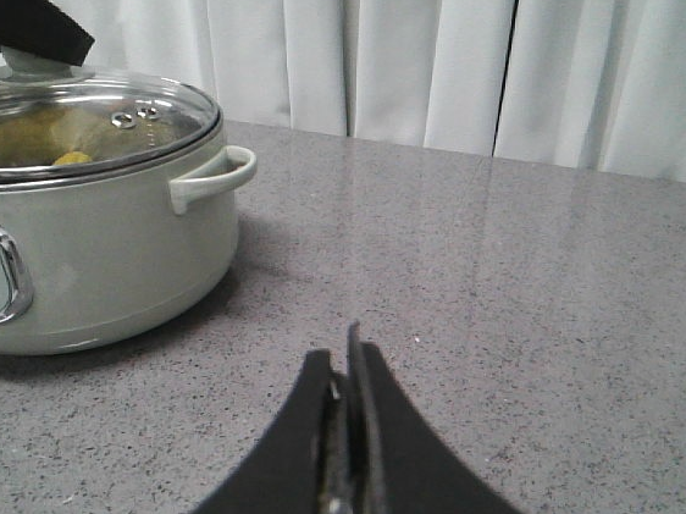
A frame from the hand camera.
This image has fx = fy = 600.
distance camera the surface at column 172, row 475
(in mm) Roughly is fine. 337 mm
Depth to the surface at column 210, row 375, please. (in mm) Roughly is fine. 405 mm
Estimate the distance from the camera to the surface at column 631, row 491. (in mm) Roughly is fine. 338 mm
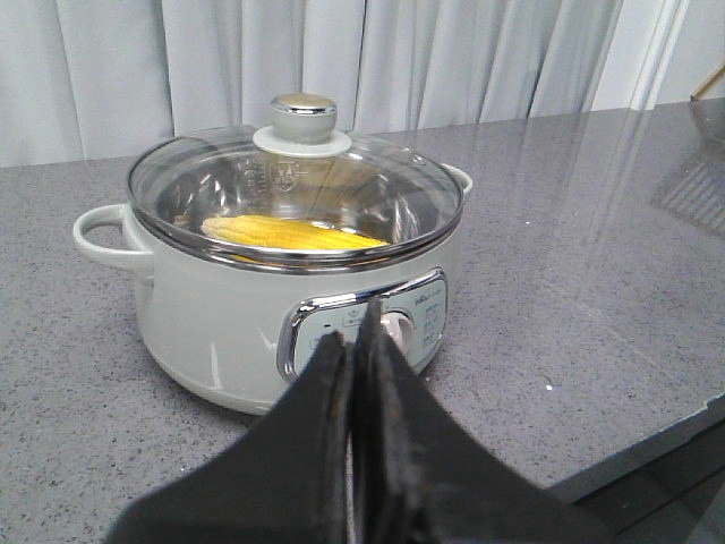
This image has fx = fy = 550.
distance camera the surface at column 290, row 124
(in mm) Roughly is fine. 373 mm
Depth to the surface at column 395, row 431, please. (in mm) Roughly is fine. 76 mm
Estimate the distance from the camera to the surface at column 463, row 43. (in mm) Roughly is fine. 930 mm
